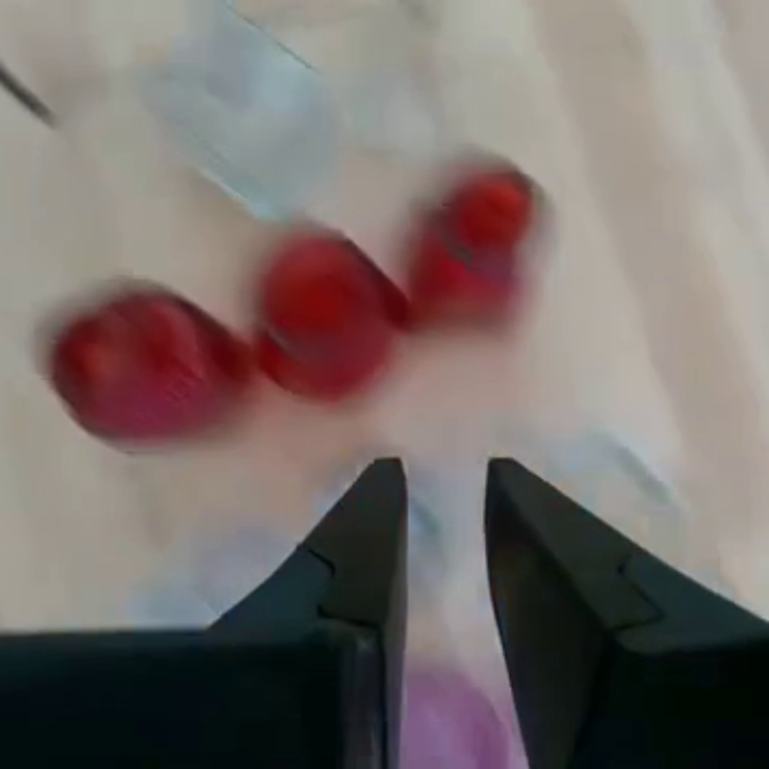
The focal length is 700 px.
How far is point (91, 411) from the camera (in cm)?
22.3
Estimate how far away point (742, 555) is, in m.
0.356
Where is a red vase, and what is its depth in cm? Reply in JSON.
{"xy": [151, 368], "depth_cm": 22.1}
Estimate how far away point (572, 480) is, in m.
0.357
